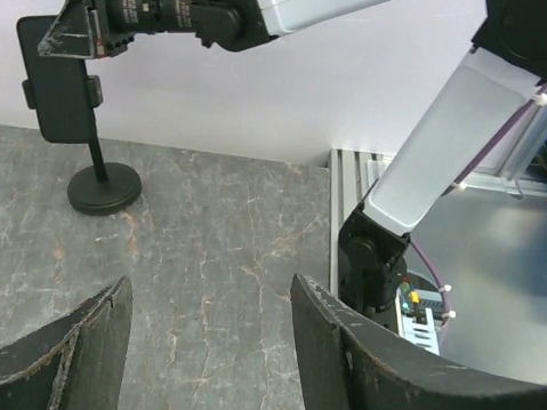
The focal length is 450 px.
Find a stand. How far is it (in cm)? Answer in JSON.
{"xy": [104, 189], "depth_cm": 67.5}
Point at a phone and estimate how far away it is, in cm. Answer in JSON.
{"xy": [58, 99], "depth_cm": 55.4}
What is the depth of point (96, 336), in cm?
10.5
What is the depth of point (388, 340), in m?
0.092
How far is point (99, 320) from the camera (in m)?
0.108
